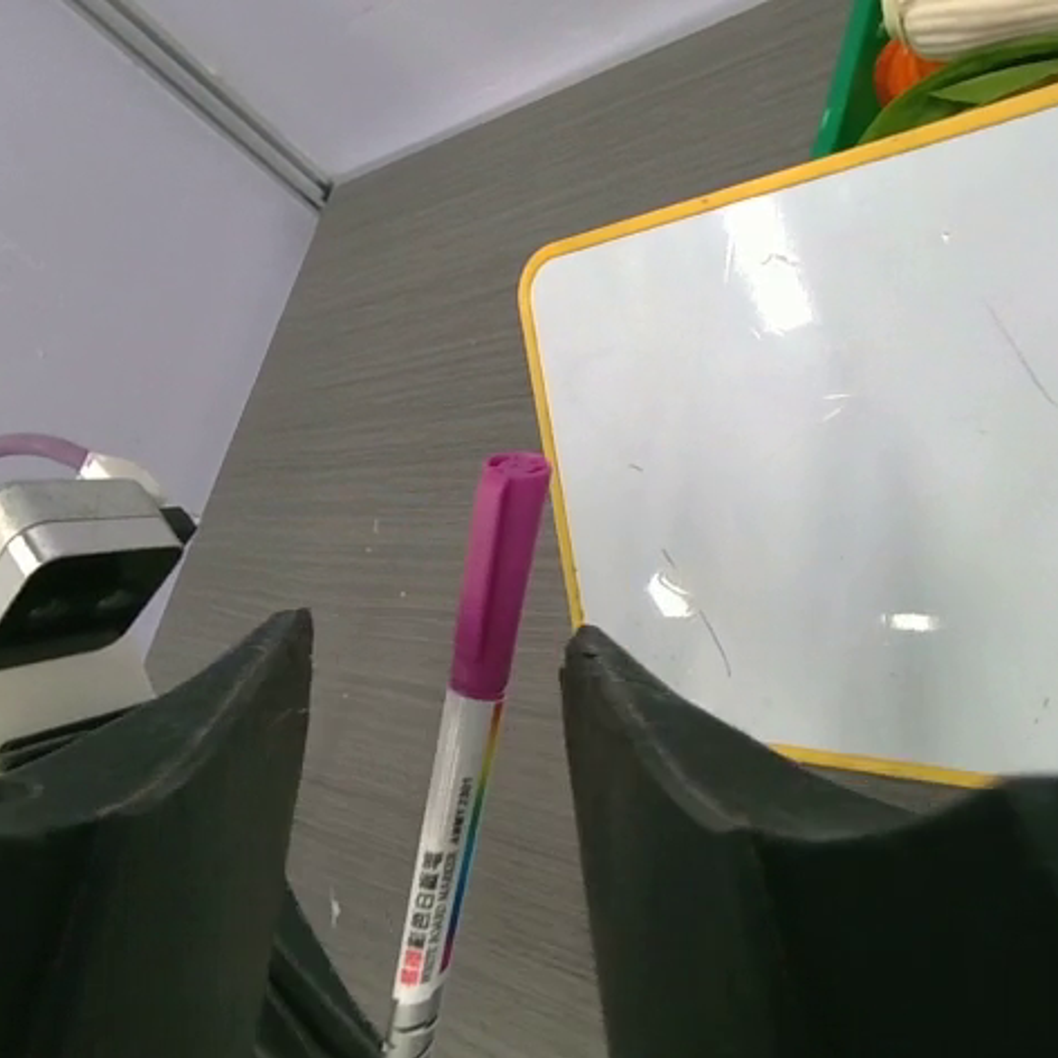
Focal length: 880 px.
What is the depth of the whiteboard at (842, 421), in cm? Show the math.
Actual span ≈ 20.2 cm
Edge pixels: (842, 171), (842, 763)
Span in pixels = 763 - 171 = 592 px
Distance = focal length · actual span / span in pixels = 880 · 20.2 / 592 = 30.0 cm
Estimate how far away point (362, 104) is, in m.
0.799
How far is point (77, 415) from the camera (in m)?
0.758
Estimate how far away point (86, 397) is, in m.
0.763
